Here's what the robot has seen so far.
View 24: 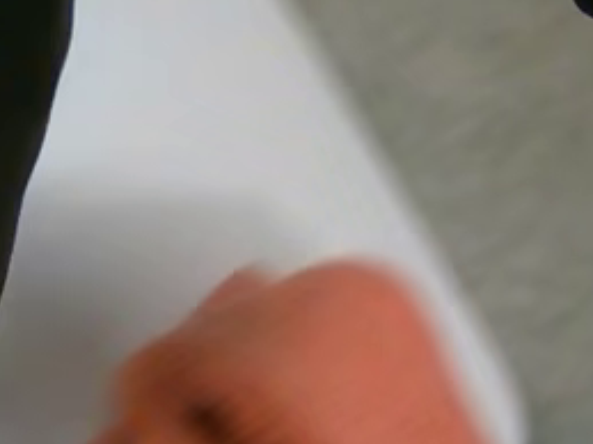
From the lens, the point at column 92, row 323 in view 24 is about 30.5 centimetres away.
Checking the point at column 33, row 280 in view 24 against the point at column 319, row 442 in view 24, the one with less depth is the point at column 319, row 442 in view 24.
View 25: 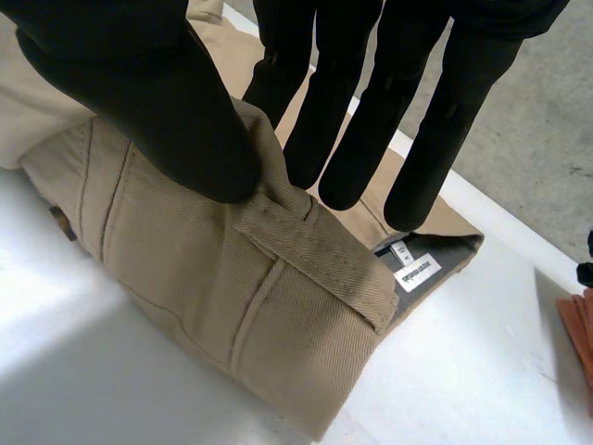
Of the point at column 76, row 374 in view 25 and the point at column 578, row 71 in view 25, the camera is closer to the point at column 76, row 374 in view 25.
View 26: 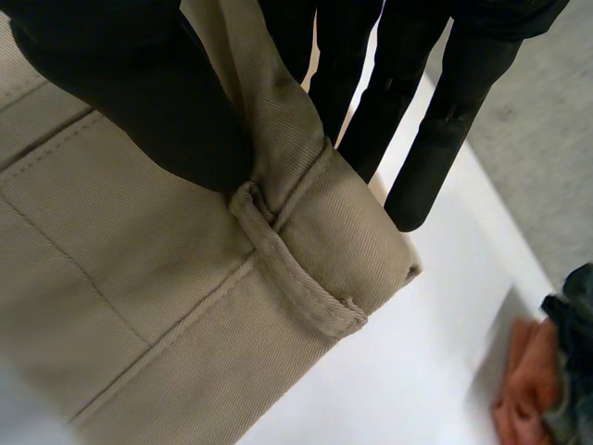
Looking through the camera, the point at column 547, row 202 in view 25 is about 57.2 centimetres away.
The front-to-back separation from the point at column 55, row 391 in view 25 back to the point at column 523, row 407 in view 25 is 11.3 centimetres.
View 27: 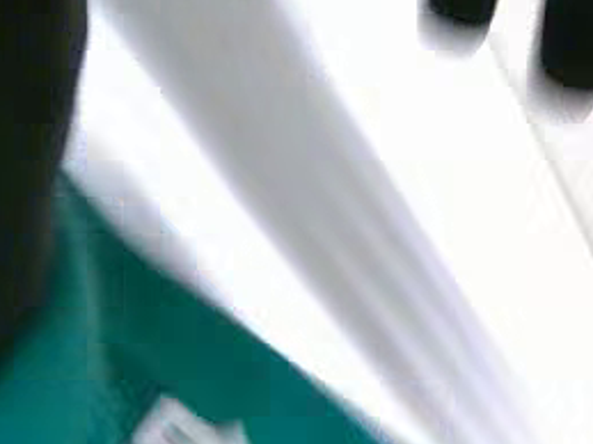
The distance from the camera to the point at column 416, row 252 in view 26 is 34.0 centimetres.
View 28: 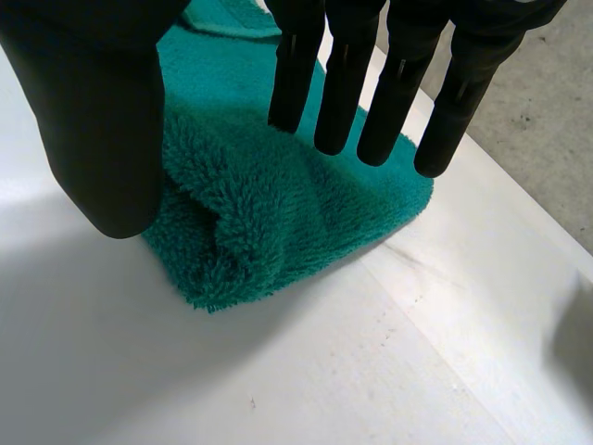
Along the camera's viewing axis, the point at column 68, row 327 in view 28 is 9.5 centimetres out.
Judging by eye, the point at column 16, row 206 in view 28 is 10.9 centimetres from the camera.
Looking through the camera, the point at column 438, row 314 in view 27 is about 40.0 centimetres away.
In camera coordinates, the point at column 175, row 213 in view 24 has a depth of 37.5 centimetres.
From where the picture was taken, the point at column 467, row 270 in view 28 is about 25.9 centimetres away.
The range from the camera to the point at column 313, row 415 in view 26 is 19.4 centimetres.
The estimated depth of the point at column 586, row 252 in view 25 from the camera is 57.0 centimetres.
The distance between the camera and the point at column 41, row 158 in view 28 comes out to 12.4 centimetres.
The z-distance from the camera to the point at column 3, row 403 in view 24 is 26.1 centimetres.
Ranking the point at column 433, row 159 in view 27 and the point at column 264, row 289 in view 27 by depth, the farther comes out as the point at column 433, row 159 in view 27.
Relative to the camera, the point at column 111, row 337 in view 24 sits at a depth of 30.9 centimetres.
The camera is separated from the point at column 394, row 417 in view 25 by 17.8 centimetres.
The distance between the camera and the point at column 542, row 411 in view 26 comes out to 28.3 centimetres.
